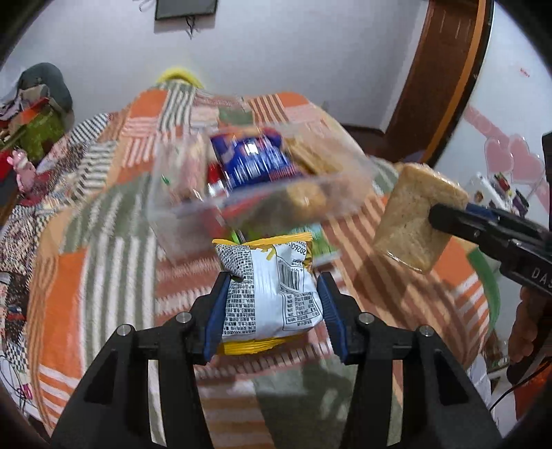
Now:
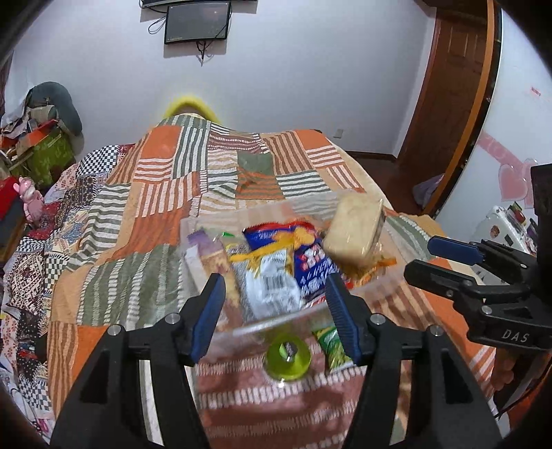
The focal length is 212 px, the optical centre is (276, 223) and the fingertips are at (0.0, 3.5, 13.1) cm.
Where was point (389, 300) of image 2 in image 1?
[355, 219]
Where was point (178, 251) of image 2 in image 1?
[156, 178]
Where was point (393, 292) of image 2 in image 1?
[359, 212]
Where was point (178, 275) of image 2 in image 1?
[153, 196]
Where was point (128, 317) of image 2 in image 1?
[104, 231]
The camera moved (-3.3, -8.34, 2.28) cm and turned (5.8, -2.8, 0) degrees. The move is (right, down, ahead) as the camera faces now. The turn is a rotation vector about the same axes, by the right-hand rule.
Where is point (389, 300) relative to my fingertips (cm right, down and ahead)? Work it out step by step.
Match in image 1: (355, 219)
Lens distortion: too large to triangulate
Estimated depth ~ 24.5 cm
Right of the camera ~ 15.3 cm
Down from the camera ~ 10.4 cm
From the fingertips = (right, down, depth) - fingertips = (15.3, 10.4, 24.5) - (0.0, 3.5, 13.1) = (15.3, 6.9, 11.4) cm
Is that point where the fingertips would close? no
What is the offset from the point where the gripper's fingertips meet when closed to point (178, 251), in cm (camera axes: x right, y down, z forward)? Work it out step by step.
Match in image 1: (156, 178)
Lens distortion: too large to triangulate
Estimated depth ~ 29.5 cm
Right of the camera ~ -15.0 cm
Down from the camera ~ 4.2 cm
From the fingertips = (right, down, depth) - fingertips = (-15.0, 4.2, 29.5) - (0.0, 3.5, 13.1) = (-15.0, 0.7, 16.4) cm
Is that point where the fingertips would close? no
